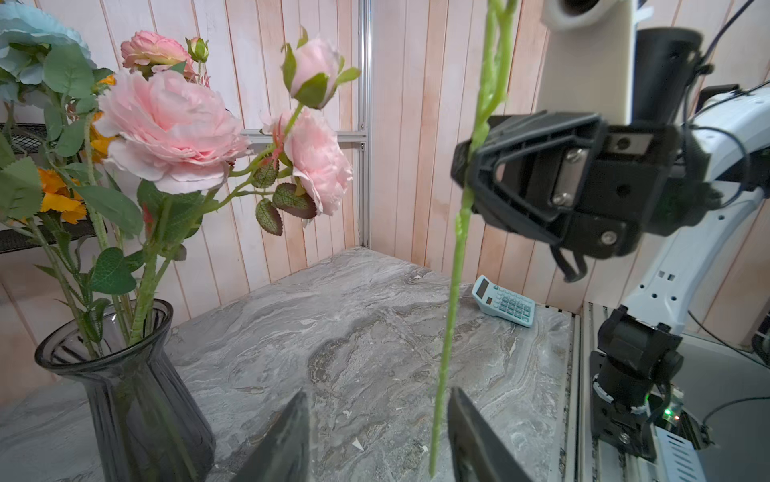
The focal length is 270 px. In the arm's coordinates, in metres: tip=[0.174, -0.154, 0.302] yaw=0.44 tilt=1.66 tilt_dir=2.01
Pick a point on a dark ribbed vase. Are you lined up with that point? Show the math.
Dark ribbed vase: pixel (137, 397)
Spot straight below the gripper: below the picture
Gap right in the picture: about -0.238 m
Gap up in the picture: about 0.122 m
Picture right, in the arm's axes = (cos(yaw), sin(yaw)) = (cos(0.44), sin(0.44)) = (0.905, 0.426)
Picture up, in the arm's axes = (-sin(yaw), cos(yaw)) = (-0.426, 0.905)
Move = gap right * picture right + gap up * picture up = -0.238 * (0.905, 0.426) + 0.122 * (-0.426, 0.905) = (-0.267, 0.009) m
Target = tip + move = (0.174, -0.154) + (-0.267, 0.009) = (-0.093, -0.145) m
Length of the move = sqrt((-0.267)^2 + 0.009^2) = 0.267 m
Lined up (within 0.02 m)? 0.267 >= 0.02, so no
